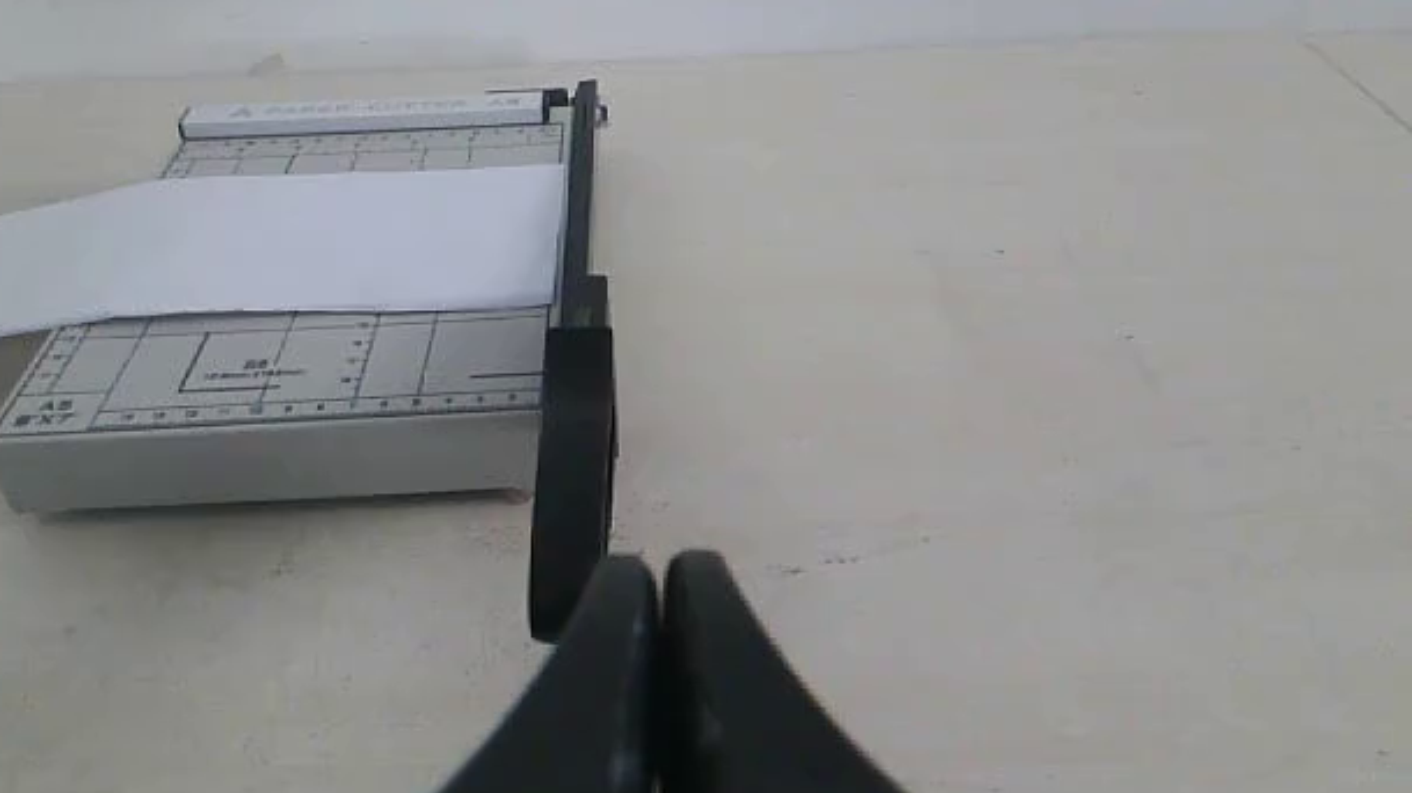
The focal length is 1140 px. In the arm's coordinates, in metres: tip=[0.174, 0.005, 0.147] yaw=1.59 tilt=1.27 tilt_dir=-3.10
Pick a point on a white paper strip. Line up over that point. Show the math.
White paper strip: pixel (256, 249)
Going straight down, the gripper lands: below the picture
Error right in the picture ≈ -0.161 m
Error up in the picture ≈ 0.295 m
Picture right, in the arm's axes = (cos(yaw), sin(yaw)) = (cos(1.59), sin(1.59)) = (-0.019, 1.000)
Picture up, in the arm's axes = (-sin(yaw), cos(yaw)) = (-1.000, -0.019)
Move = error right × picture right + error up × picture up = -0.161 × (-0.019, 1.000) + 0.295 × (-1.000, -0.019) = (-0.292, -0.167) m
New position = tip + move = (0.174, 0.005) + (-0.292, -0.167) = (-0.118, -0.162) m
Length of the move = √((-0.292)² + (-0.167)²) = 0.336 m
Lined up already (within 0.02 m)? 0.336 ≥ 0.02, so no
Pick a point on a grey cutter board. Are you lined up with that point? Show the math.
Grey cutter board: pixel (279, 390)
Going straight down, the gripper lands: below the picture
Error right in the picture ≈ -0.130 m
Error up in the picture ≈ 0.210 m
Picture right, in the arm's axes = (cos(yaw), sin(yaw)) = (cos(1.59), sin(1.59)) = (-0.019, 1.000)
Picture up, in the arm's axes = (-sin(yaw), cos(yaw)) = (-1.000, -0.019)
Move = error right × picture right + error up × picture up = -0.130 × (-0.019, 1.000) + 0.210 × (-1.000, -0.019) = (-0.208, -0.134) m
New position = tip + move = (0.174, 0.005) + (-0.208, -0.134) = (-0.034, -0.129) m
Length of the move = √((-0.208)² + (-0.134)²) = 0.247 m
Lined up (within 0.02 m)? 0.247 ≥ 0.02, so no
